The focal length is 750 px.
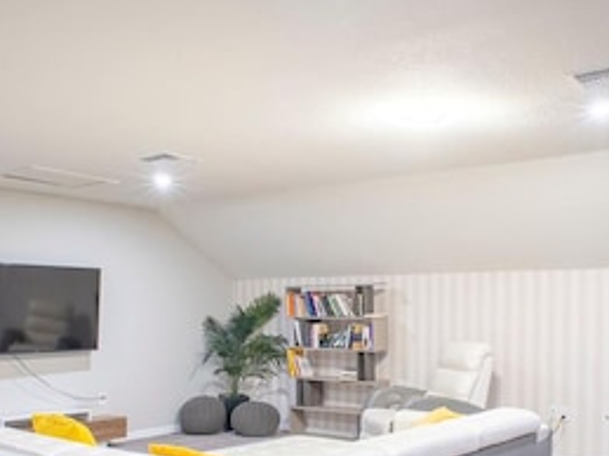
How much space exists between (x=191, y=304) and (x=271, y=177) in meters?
2.75

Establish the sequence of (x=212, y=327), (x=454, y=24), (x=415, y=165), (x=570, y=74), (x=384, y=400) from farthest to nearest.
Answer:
(x=212, y=327) → (x=384, y=400) → (x=415, y=165) → (x=570, y=74) → (x=454, y=24)

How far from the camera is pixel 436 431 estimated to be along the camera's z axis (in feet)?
11.2

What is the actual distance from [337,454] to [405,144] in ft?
8.09

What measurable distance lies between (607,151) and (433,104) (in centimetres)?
171

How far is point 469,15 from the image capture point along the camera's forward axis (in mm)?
2816

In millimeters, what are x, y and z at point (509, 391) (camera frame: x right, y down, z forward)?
(1798, 1446, 6457)

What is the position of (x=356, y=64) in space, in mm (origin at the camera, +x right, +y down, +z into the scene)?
(220, -681, 3320)

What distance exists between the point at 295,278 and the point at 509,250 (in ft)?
8.46

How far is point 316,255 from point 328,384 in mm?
1375

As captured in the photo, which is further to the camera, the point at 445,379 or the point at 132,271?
the point at 132,271

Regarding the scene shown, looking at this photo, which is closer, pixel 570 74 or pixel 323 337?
pixel 570 74

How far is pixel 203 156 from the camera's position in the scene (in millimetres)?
5154

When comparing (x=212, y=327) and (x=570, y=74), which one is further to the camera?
(x=212, y=327)

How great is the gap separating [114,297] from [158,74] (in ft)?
14.3

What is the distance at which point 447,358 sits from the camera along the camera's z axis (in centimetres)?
657

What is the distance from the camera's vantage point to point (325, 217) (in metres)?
6.85

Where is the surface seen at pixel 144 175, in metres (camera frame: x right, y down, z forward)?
(-1.23, -0.39, 5.85)

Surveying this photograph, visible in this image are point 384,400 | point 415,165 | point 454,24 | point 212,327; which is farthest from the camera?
point 212,327

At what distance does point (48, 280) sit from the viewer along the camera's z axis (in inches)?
263

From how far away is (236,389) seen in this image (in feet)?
26.2

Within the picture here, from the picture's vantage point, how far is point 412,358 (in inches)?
281

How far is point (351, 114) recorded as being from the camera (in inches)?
162
